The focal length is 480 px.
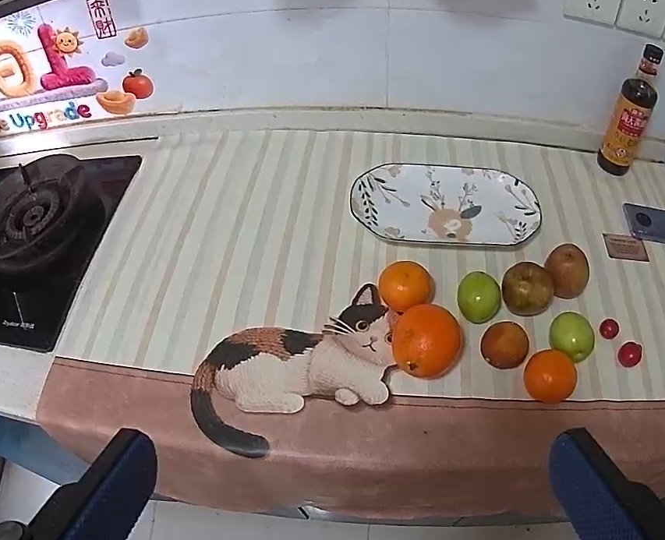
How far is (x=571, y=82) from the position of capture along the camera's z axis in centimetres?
67.8

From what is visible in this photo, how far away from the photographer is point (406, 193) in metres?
0.700

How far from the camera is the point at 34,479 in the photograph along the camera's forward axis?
1.192m

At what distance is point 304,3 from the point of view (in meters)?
0.636

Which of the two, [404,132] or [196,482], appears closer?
[196,482]

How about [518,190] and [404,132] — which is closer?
[518,190]

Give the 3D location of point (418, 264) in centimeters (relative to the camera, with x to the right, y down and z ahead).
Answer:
(10.5, -0.7, 57.8)

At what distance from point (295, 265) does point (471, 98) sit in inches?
16.12

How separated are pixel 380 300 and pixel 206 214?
0.301 metres

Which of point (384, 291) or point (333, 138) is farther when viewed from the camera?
point (333, 138)

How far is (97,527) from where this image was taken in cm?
8.0

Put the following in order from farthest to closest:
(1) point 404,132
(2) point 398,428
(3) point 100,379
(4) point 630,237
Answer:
1. (1) point 404,132
2. (4) point 630,237
3. (3) point 100,379
4. (2) point 398,428

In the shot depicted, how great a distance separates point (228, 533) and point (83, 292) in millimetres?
818

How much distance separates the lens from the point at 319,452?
48.4 cm

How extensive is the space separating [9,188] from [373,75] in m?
0.686

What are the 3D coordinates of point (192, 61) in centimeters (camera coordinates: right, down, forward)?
(-23.8, -35.3, 73.1)

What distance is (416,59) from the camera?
0.696 meters

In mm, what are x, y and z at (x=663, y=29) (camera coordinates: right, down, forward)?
(515, -389, 549)

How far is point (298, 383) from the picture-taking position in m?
0.534

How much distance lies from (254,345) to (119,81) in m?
0.562

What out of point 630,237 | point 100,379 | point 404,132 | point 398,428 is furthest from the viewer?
point 404,132

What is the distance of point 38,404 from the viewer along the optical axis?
52.6 centimetres

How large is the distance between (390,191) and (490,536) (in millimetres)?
942
